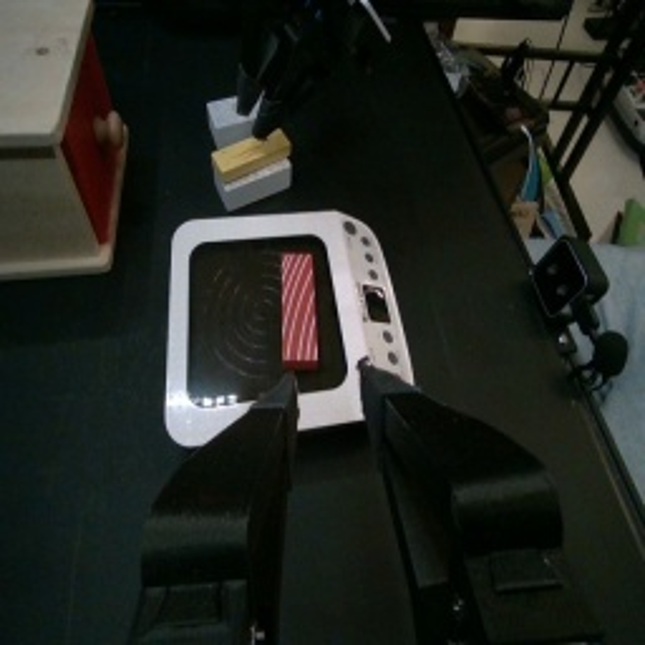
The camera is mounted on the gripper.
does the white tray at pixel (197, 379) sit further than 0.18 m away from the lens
yep
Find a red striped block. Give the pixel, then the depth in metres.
(303, 303), 0.30 m
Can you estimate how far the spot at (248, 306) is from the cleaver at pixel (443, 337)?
I don't see any cleaver in this image.
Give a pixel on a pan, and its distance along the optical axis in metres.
I don't see the pan anywhere in the frame.
